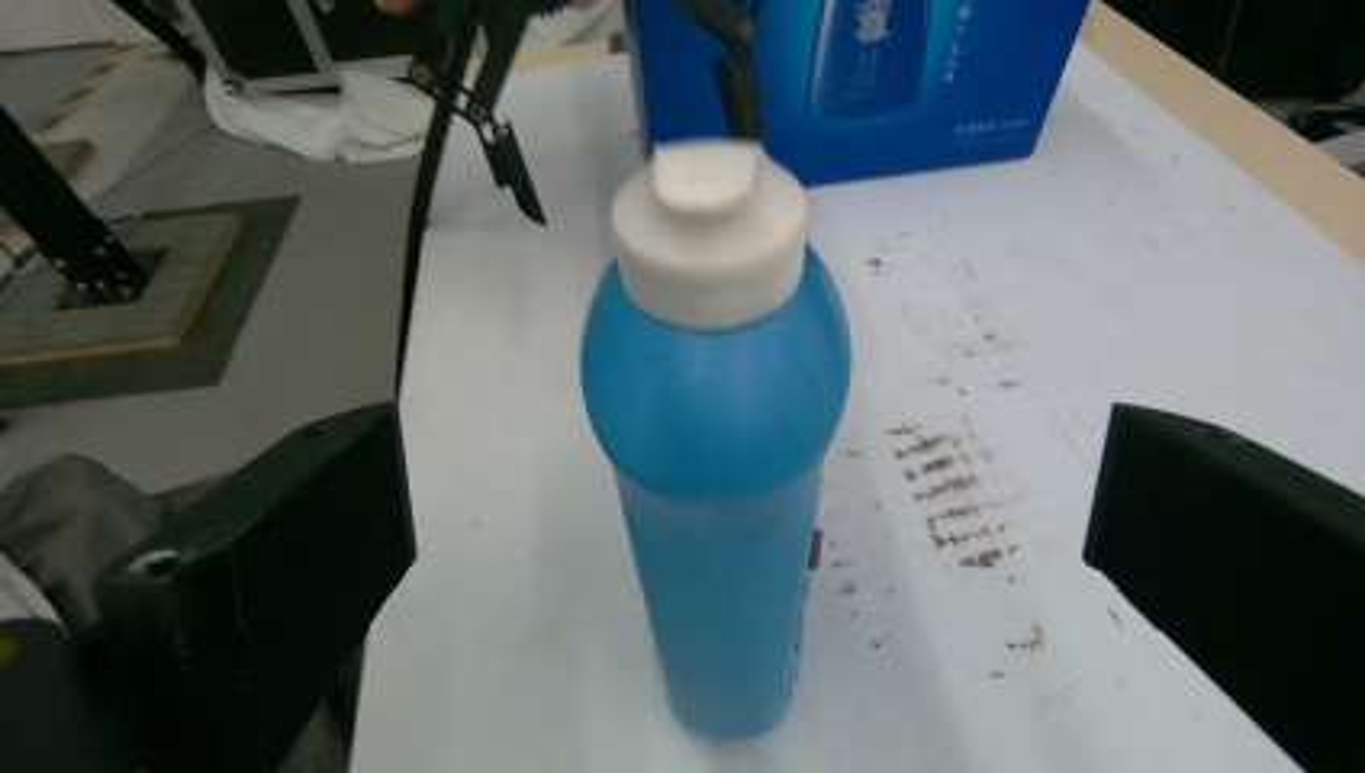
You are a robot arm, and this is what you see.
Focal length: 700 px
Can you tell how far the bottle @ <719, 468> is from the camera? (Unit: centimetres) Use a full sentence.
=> From the viewpoint of this photo, the bottle @ <719, 468> is 11.7 cm away.
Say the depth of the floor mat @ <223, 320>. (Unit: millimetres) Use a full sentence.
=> In this image, the depth of the floor mat @ <223, 320> is roughly 1403 mm.
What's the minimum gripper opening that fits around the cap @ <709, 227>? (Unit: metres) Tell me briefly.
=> The cap @ <709, 227> measures 0.029 m across.
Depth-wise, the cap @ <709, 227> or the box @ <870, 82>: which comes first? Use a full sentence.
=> In the comparison between the cap @ <709, 227> and the box @ <870, 82>, the closer to the camera is the cap.
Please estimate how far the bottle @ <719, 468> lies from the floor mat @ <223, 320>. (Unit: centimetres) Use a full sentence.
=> From the bottle @ <719, 468> to the floor mat @ <223, 320> it is 159.3 cm.
